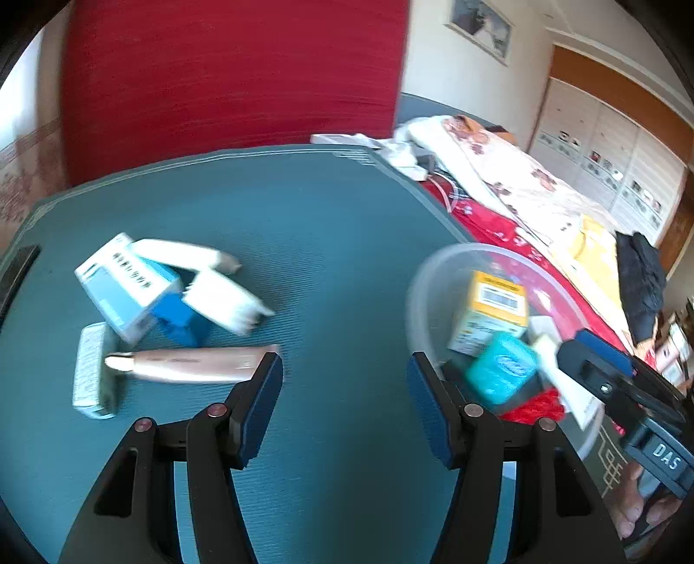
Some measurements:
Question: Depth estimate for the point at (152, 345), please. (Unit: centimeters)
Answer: About 16.0 centimeters from the camera.

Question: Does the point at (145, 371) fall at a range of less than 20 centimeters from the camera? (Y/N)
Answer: Y.

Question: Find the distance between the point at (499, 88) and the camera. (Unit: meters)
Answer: It's roughly 1.792 meters from the lens.

